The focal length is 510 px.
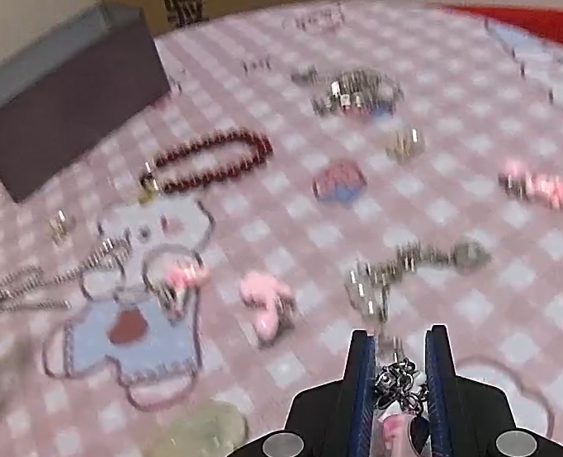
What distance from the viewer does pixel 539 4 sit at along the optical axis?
1.080m

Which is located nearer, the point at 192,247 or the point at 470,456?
the point at 470,456

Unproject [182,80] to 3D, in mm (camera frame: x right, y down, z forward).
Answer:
(-79, -111, 376)

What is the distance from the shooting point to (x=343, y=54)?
1.136 ft

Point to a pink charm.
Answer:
(400, 432)

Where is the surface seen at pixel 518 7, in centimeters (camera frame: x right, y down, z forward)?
(57.3, -56.8, 109.7)

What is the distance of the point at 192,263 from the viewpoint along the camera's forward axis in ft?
0.775

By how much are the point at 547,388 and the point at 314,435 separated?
108 mm

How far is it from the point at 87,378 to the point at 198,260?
75mm

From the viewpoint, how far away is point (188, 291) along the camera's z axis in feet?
0.738

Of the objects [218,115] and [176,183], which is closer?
[176,183]

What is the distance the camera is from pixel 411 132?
0.266 meters

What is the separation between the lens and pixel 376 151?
261 millimetres

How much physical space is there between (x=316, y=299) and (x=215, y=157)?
123 mm

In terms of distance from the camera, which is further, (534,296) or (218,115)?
(218,115)

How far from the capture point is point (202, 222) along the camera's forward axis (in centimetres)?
25.5

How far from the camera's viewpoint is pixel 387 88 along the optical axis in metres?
0.301

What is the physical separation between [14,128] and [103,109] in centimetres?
6.6
